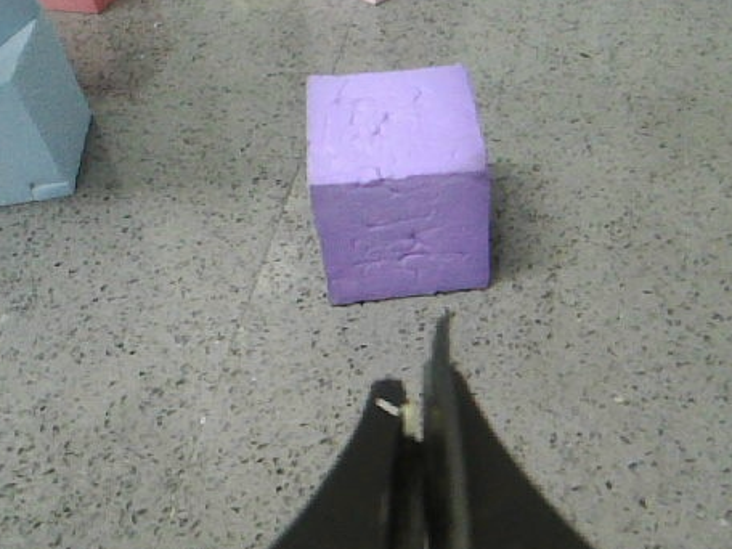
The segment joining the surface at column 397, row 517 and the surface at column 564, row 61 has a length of 33 centimeters.
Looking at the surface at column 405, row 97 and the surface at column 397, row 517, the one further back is the surface at column 405, row 97.
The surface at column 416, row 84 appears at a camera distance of 28 centimeters.
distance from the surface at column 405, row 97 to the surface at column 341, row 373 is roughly 10 centimeters
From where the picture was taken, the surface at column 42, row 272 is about 32 centimeters away.
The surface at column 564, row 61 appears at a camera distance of 38 centimeters.
